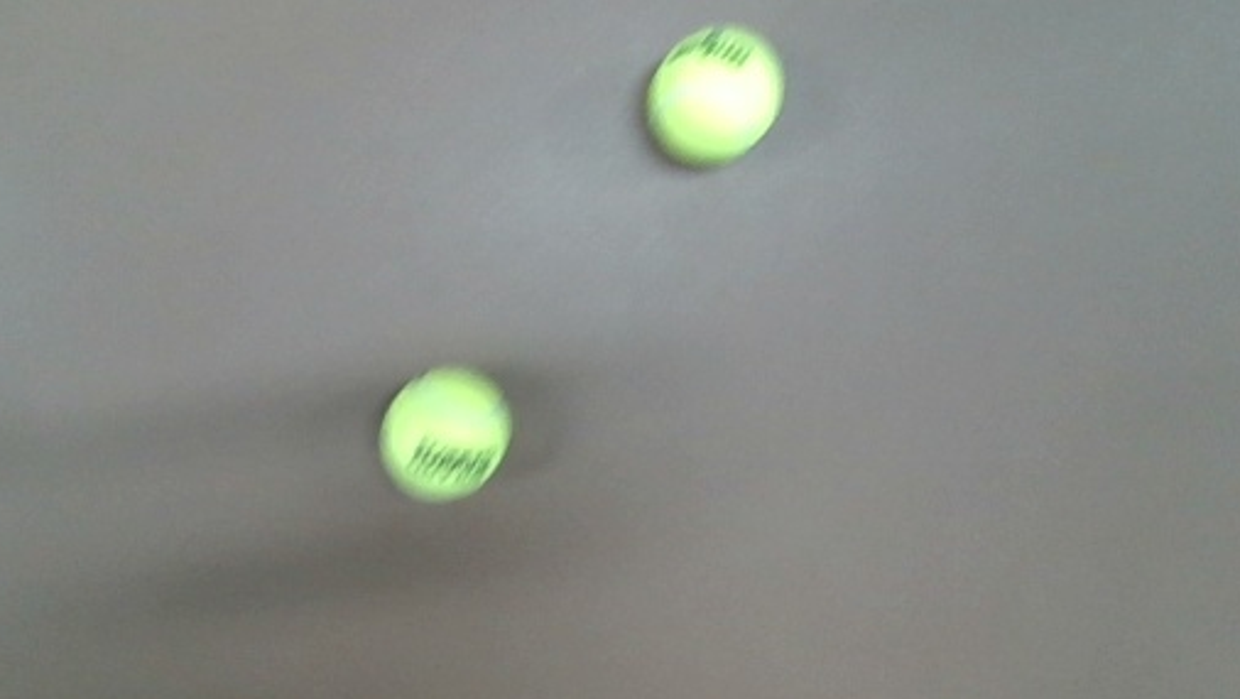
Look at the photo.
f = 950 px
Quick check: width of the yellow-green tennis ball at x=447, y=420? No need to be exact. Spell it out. seven centimetres
